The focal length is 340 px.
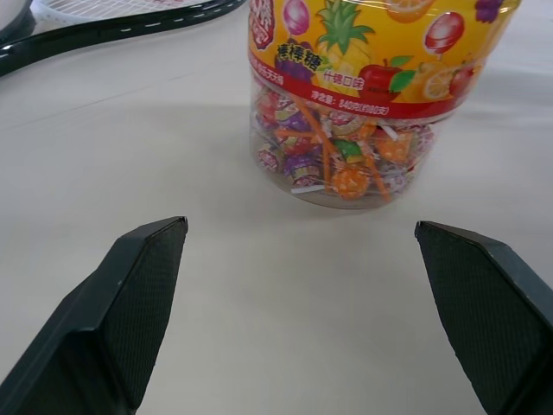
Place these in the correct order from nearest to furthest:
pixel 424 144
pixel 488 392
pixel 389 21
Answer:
pixel 488 392 < pixel 389 21 < pixel 424 144

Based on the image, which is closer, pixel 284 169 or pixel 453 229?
pixel 453 229

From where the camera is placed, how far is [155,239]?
0.078m

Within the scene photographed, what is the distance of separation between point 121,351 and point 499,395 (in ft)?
0.237

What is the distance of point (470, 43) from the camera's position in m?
0.142

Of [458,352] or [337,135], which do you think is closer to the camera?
[458,352]

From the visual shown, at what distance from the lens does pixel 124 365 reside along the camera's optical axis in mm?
62

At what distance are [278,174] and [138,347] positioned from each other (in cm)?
16.8

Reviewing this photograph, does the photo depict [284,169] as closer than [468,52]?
No

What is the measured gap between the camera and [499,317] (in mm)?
65

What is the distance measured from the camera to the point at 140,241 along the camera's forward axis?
73mm

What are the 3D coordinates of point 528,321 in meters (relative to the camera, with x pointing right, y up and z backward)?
(0.045, -0.020, -0.059)

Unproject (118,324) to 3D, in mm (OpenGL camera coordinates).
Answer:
(-27, -21, -60)

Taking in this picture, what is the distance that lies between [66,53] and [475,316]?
1.272 ft

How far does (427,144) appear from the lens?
196mm

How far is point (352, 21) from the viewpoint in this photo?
0.452 ft

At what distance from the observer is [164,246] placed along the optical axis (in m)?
0.082

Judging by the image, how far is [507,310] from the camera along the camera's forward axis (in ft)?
0.208

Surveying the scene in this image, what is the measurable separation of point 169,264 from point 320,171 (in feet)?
0.445

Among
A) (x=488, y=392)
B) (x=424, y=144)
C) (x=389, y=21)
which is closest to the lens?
(x=488, y=392)

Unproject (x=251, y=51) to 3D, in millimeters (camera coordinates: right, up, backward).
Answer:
(-13, 88, -188)

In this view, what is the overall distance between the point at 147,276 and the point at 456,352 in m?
0.073
